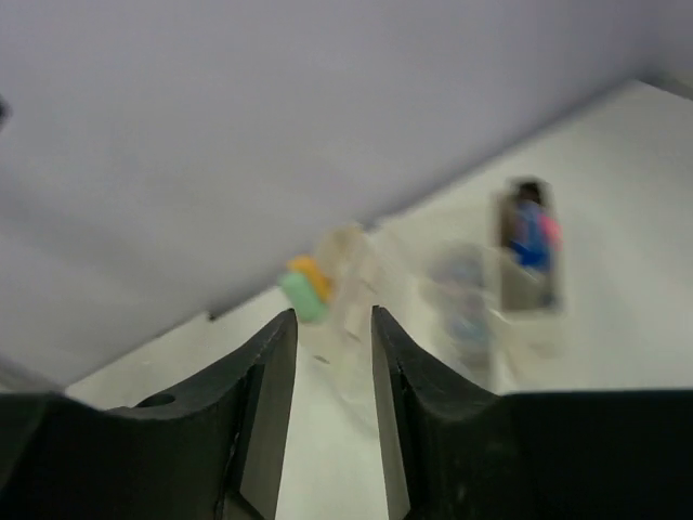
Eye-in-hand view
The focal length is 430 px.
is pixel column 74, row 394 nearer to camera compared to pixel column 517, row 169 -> No
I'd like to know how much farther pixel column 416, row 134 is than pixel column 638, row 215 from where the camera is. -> 5.8 inches
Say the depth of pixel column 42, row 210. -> 20.2 inches
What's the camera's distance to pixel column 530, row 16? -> 20.4 inches
